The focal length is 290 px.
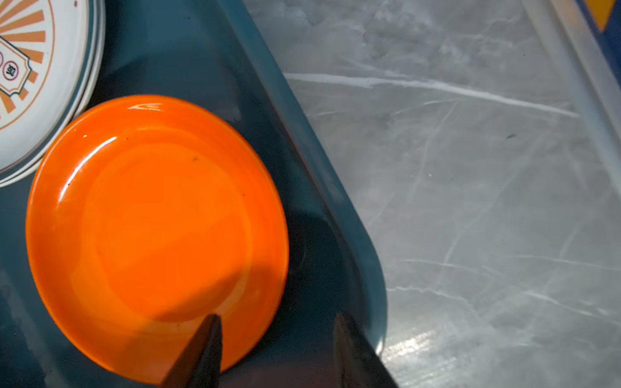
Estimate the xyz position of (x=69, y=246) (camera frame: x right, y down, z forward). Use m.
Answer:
(-0.144, 0.029, 0.159)

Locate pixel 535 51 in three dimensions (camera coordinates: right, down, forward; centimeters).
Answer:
(12.3, -7.4, 16.8)

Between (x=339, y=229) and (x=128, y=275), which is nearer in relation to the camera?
(x=339, y=229)

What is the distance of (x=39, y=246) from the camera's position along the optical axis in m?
0.153

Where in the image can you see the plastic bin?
(223,49)

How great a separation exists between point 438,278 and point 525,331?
0.177 ft

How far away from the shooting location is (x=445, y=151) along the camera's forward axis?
0.571 ft

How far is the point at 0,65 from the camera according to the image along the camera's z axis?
151 mm

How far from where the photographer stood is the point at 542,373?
0.618ft

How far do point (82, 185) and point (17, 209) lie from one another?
0.226ft

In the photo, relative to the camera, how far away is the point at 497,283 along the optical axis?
0.183m

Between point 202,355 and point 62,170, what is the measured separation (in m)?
0.144

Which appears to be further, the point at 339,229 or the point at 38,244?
the point at 38,244

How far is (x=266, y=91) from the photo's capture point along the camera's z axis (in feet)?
0.320

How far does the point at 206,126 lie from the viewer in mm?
140

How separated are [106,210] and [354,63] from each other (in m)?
0.169

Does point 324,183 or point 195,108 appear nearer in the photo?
point 324,183

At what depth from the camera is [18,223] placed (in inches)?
6.90
